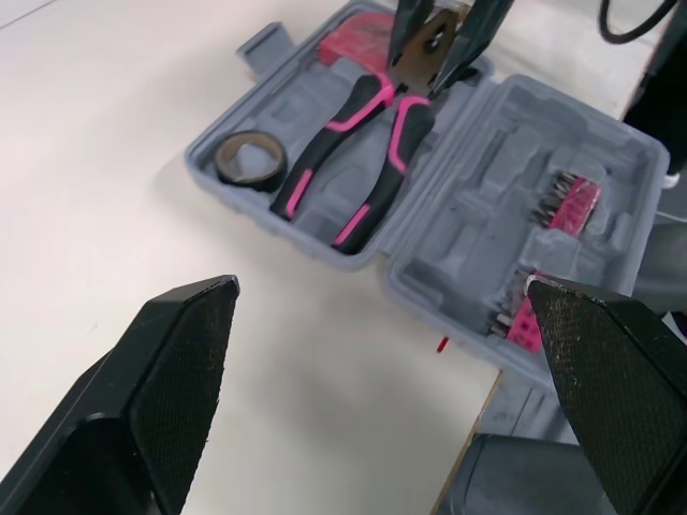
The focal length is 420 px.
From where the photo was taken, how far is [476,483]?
1.102 feet

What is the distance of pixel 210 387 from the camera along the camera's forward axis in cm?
8.1

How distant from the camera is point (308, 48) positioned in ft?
0.96

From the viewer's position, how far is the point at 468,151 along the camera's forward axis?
0.853 ft

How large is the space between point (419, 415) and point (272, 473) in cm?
7.2

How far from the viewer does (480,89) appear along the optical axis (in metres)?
0.29

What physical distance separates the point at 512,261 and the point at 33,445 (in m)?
0.23

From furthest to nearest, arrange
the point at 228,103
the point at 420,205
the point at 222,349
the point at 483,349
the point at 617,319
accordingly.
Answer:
the point at 228,103 > the point at 420,205 > the point at 483,349 > the point at 222,349 > the point at 617,319

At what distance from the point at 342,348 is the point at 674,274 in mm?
316

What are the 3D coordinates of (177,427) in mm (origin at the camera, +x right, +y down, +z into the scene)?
(-27, 28, 67)

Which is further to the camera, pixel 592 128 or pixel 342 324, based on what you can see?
pixel 592 128

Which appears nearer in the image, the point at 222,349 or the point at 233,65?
the point at 222,349

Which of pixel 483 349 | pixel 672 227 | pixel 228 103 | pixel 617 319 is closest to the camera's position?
pixel 617 319

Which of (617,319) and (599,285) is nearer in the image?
(617,319)

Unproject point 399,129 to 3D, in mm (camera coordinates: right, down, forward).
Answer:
(31, -70, 232)

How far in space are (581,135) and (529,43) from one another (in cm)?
11.3

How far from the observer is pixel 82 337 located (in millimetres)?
199

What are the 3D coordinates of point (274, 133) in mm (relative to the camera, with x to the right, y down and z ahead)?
(-44, -77, 264)

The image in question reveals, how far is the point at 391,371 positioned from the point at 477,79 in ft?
0.71

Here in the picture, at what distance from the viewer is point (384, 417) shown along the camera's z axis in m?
0.20

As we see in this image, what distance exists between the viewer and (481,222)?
249mm

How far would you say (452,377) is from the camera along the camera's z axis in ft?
0.69

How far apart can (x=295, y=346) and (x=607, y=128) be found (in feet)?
0.83
